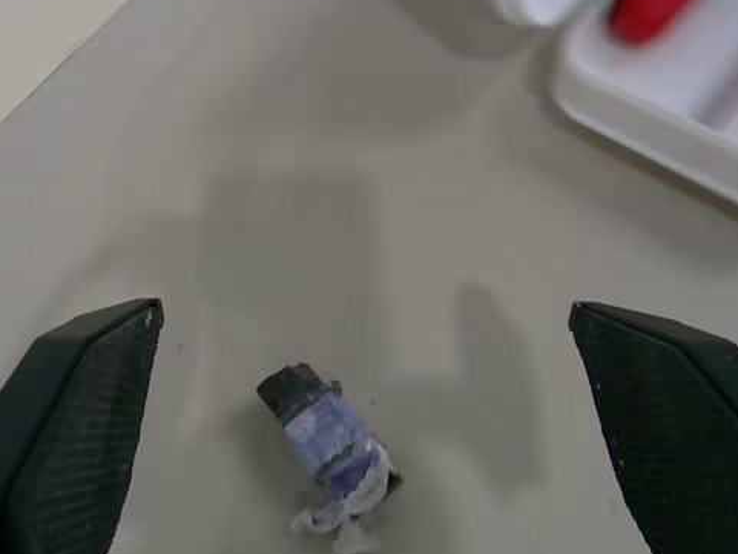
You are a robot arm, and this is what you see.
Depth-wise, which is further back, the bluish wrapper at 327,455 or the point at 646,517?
The bluish wrapper at 327,455
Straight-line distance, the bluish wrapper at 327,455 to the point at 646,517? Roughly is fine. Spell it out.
Eight centimetres
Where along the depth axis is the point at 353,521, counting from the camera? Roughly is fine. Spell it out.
Fourteen centimetres
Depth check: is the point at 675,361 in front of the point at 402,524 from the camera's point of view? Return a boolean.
True
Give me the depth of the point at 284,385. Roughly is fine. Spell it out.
Sixteen centimetres
